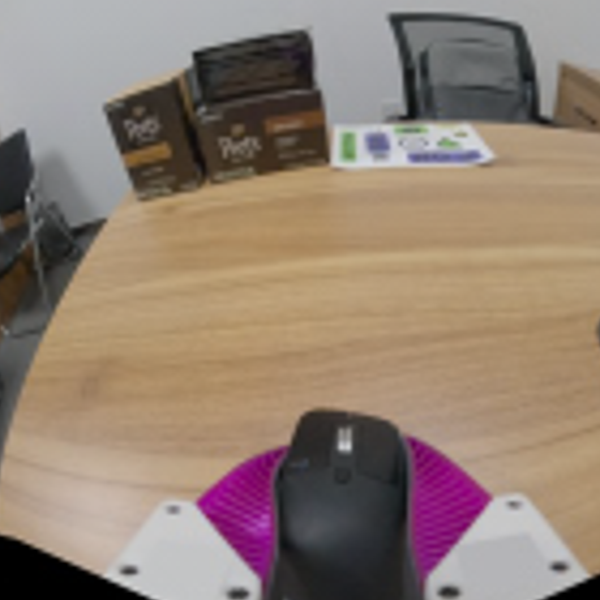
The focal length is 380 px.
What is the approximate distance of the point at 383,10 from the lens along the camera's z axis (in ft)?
3.729

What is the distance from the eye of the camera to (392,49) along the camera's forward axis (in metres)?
1.254

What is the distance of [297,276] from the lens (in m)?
0.306

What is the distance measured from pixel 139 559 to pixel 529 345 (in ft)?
0.827

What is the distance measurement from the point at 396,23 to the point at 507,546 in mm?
1082

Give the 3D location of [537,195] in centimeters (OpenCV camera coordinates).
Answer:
(25.4, -11.7, 33.6)

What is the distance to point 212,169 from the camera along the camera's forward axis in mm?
430

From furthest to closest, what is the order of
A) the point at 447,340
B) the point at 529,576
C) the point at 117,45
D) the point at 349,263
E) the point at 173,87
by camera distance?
the point at 117,45 → the point at 173,87 → the point at 349,263 → the point at 447,340 → the point at 529,576

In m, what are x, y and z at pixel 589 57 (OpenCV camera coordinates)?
(1.271, -1.148, 1.028)

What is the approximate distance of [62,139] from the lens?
155.4 centimetres

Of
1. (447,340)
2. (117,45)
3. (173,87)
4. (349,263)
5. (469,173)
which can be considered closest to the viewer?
(447,340)

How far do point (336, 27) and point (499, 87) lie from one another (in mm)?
820

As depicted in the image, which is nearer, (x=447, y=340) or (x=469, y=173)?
(x=447, y=340)

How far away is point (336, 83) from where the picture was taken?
1397mm

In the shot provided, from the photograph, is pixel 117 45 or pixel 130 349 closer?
pixel 130 349

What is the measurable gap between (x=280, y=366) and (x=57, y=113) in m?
2.033

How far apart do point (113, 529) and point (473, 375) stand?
0.837 feet

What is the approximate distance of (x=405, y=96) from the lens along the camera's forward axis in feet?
2.767

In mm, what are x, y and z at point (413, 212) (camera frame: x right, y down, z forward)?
(107, -85, 342)

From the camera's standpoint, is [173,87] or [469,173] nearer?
[173,87]

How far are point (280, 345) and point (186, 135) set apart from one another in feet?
0.948

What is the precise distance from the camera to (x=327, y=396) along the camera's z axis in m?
0.227

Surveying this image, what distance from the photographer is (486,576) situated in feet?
0.193
